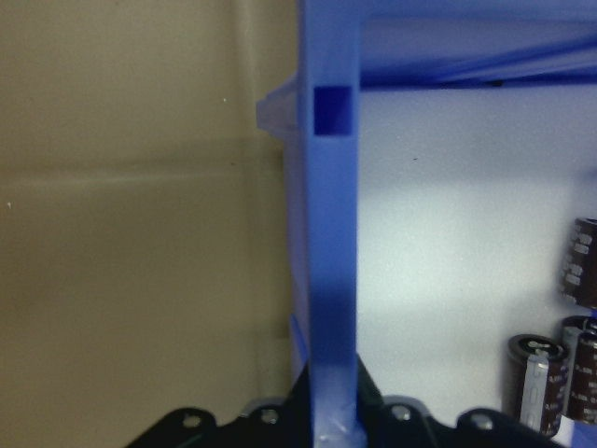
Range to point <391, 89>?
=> 0.233 m.
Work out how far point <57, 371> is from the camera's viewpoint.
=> 0.286 m.
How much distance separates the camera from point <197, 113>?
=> 0.271 m.
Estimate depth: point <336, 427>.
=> 0.109 m.
